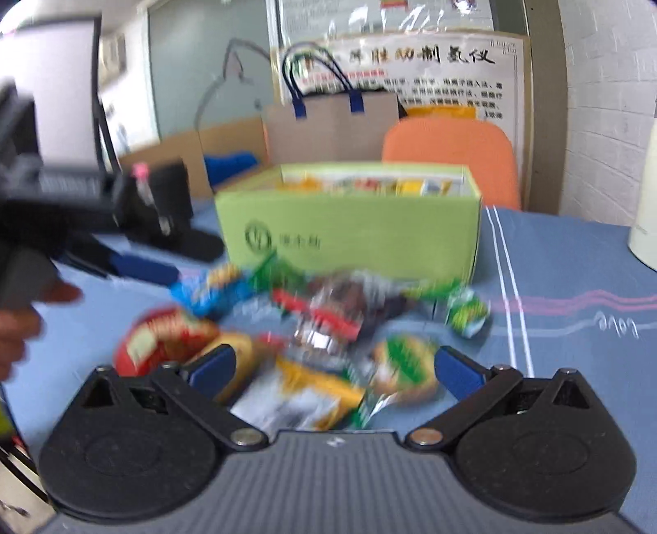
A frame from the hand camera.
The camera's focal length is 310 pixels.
Operator: Does the camera see the spot at pixel (215, 85) at a greater distance than the spot at pixel (290, 137)? Yes or no?
Robot: Yes
Operator: Let me check the distance from the spot at pixel (561, 270) to the spot at pixel (380, 129). No need to be exact.
Robot: About 70cm, straight-line.
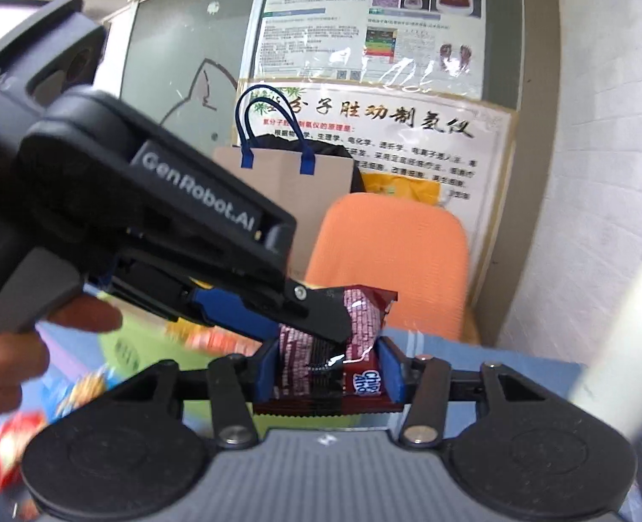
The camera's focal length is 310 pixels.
Operator: Does the camera see the spot at pixel (365, 98) at a greater distance than the spot at pixel (66, 321)? Yes or no?
Robot: Yes
Operator: Let me check the distance from the spot at pixel (380, 70) to the spot at pixel (386, 242). No need to be exact.
Robot: About 61cm, straight-line.
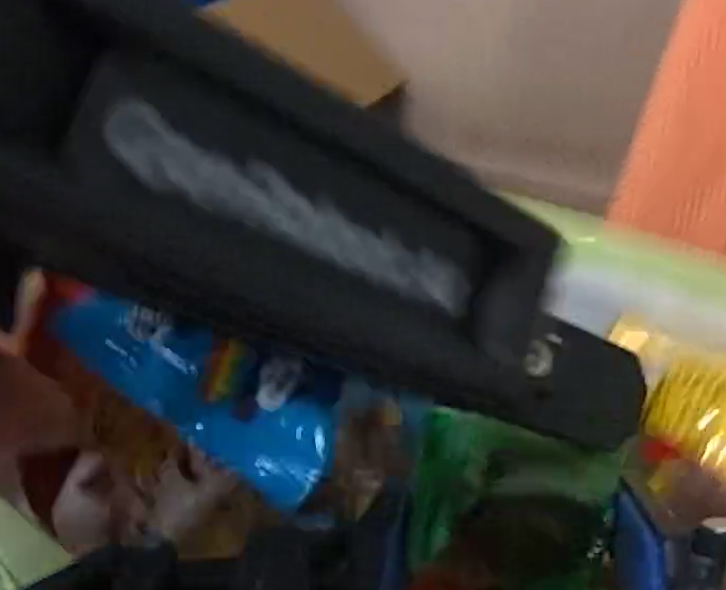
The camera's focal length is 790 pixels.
Operator: Does the camera see the spot at pixel (282, 430) at a greater distance than the spot at pixel (491, 128)? Yes or no?
Robot: No
Operator: Let me check the distance from the spot at pixel (631, 93) to the spot at pixel (521, 573). No need to be exact.
Robot: About 63cm, straight-line.
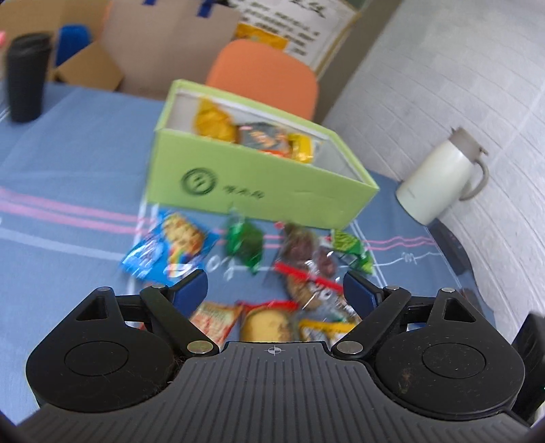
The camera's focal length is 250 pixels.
Operator: Does the camera see the spot at pixel (295, 260) at a greater distance than the spot at pixel (321, 215)? Yes or no?
Robot: No
Operator: Let me check the distance from the spot at pixel (321, 215) to the spot at pixel (221, 255). No need to be exact.
Robot: About 15cm, straight-line.
